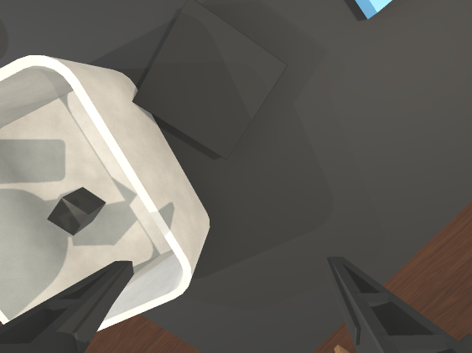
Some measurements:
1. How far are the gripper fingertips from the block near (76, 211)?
0.242 m
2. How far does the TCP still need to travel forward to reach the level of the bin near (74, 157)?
0.190 m
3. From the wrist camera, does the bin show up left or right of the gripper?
Left
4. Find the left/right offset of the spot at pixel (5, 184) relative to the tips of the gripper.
Left: 0.254 m
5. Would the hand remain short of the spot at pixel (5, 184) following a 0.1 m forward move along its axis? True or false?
True
